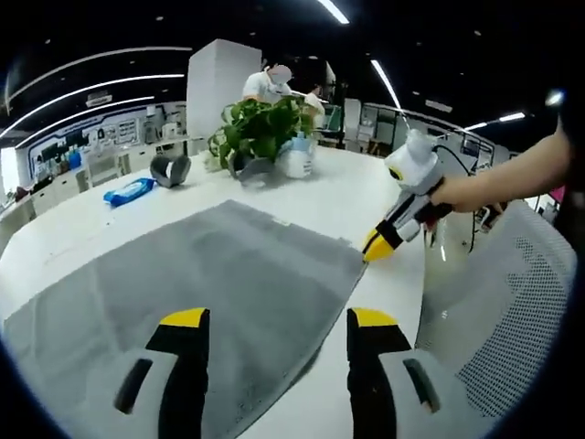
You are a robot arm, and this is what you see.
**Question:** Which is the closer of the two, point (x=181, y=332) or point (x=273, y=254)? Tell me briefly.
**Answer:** Depth-wise, of point (x=181, y=332) and point (x=273, y=254), the nearer is point (x=181, y=332).

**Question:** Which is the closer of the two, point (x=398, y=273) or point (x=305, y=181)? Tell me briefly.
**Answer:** Depth-wise, of point (x=398, y=273) and point (x=305, y=181), the nearer is point (x=398, y=273).

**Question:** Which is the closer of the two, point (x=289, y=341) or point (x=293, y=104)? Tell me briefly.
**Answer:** Depth-wise, of point (x=289, y=341) and point (x=293, y=104), the nearer is point (x=289, y=341).

